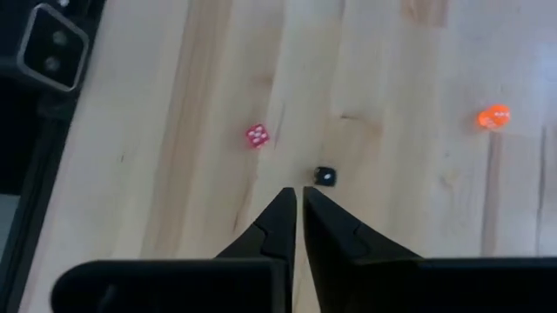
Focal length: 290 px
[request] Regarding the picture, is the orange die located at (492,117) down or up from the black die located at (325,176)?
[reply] up
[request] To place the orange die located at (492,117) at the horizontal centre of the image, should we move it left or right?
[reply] left
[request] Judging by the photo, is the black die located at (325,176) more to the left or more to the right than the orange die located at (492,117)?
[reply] left
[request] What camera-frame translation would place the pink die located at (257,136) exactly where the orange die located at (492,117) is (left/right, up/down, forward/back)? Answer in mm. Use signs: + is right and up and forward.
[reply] 178, 15, 13
